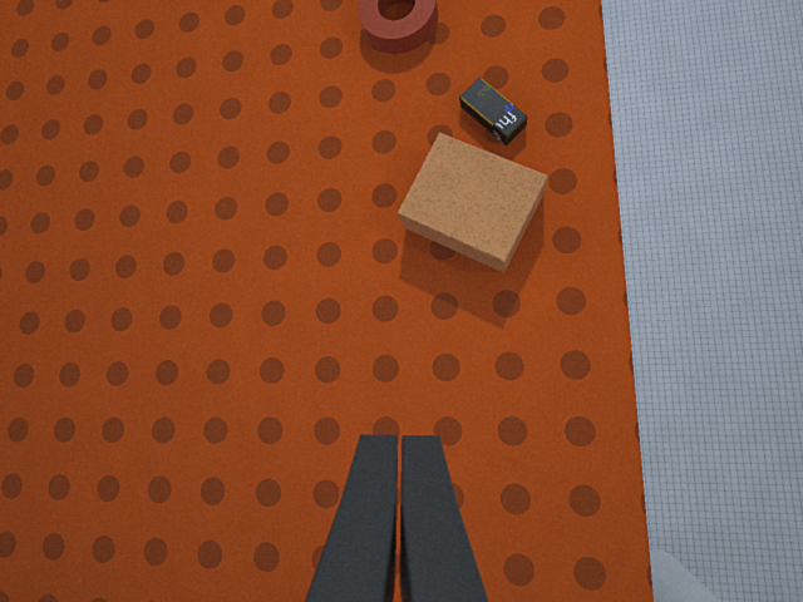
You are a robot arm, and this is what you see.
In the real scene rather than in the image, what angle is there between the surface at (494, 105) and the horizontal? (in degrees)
approx. 0°
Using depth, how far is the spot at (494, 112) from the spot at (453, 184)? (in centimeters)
approx. 7.4 centimeters
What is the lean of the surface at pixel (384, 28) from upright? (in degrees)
approx. 90°
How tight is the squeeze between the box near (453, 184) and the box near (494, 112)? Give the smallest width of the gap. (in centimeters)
approx. 2.5 centimeters
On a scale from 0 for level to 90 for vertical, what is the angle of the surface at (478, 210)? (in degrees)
approx. 0°
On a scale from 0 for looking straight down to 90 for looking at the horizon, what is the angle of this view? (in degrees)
approx. 14°
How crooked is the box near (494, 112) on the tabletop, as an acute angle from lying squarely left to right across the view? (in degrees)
approx. 46°
